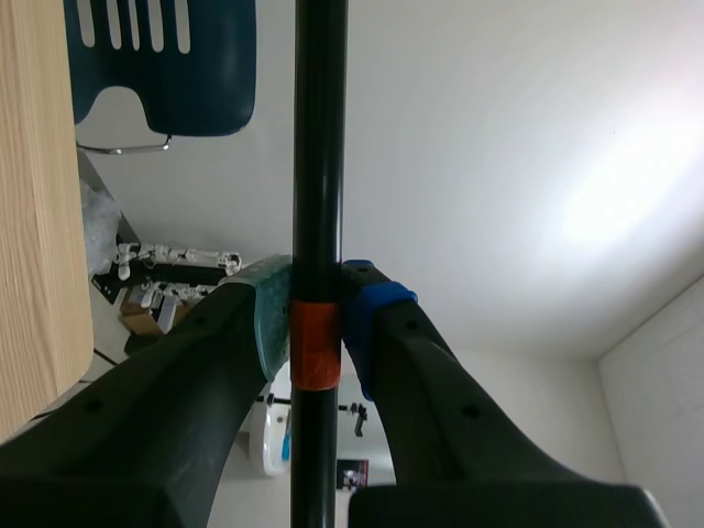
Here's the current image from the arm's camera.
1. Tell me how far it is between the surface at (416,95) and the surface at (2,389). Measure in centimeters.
112.4 centimeters
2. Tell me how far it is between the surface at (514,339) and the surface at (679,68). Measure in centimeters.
148.1 centimeters
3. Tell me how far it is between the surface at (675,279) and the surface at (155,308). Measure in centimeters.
224.5 centimeters
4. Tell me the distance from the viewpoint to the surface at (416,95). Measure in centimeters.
Estimated at 121.9 centimeters.
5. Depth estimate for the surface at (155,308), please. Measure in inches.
I'd estimate 77.2 inches.
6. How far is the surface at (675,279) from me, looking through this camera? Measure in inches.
It's 68.5 inches away.
